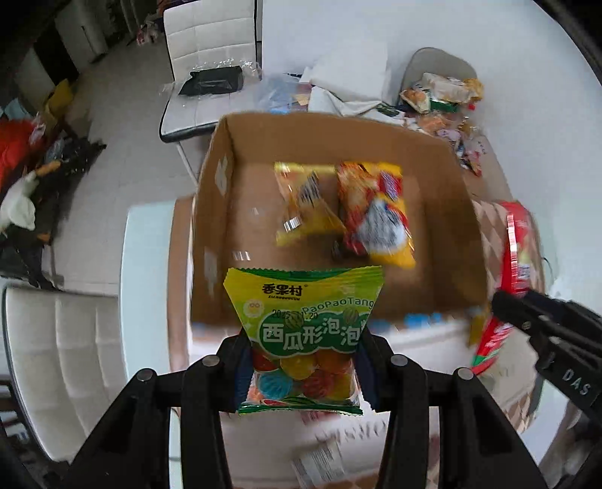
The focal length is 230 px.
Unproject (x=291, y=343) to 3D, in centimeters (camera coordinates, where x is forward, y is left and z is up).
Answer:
(9.2, 0.5, -3.7)

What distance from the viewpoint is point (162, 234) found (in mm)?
309

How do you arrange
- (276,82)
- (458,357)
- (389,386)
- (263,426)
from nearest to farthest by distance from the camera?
(389,386), (263,426), (458,357), (276,82)

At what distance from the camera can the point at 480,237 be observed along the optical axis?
0.24 metres

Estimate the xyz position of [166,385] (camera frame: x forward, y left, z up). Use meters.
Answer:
(0.063, 0.049, -0.047)

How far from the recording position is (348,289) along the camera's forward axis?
92 millimetres

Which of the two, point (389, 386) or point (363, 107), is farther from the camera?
point (363, 107)

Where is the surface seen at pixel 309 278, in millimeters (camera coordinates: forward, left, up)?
(92, -3, -9)

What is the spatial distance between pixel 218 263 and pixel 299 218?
115 millimetres

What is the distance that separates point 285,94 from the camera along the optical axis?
642 millimetres

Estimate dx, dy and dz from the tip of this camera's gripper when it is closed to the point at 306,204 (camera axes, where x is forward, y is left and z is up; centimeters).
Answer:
(15.4, -0.4, 9.8)

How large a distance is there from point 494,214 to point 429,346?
34.8cm

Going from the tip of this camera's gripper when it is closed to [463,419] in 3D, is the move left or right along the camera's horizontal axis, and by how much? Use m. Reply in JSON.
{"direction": "right", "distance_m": 0.047}

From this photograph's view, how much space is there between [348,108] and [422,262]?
662 mm

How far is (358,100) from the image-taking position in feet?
2.32

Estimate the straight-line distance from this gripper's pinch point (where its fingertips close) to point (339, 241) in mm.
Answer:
192

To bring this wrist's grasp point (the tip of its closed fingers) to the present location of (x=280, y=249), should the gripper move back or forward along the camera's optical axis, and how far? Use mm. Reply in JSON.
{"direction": "forward", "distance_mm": 182}

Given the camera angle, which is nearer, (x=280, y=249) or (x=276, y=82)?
(x=280, y=249)

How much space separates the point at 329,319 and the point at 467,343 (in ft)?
1.28

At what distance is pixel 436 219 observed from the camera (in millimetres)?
327

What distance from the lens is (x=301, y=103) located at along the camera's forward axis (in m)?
0.65

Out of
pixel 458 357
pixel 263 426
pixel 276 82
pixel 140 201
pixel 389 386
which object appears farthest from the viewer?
pixel 140 201

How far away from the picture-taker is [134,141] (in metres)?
1.10

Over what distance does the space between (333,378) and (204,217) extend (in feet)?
0.66

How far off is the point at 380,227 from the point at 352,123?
14.4 centimetres

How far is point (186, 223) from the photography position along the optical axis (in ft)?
1.03

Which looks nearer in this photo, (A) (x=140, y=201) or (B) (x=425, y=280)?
(B) (x=425, y=280)
